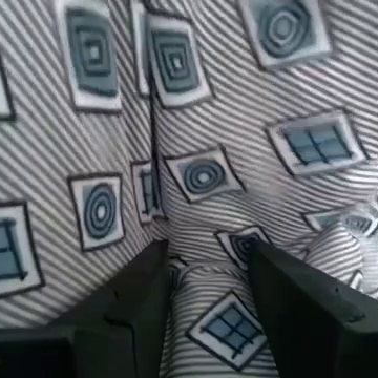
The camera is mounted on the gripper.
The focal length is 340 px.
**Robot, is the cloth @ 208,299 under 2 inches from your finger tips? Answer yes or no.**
yes

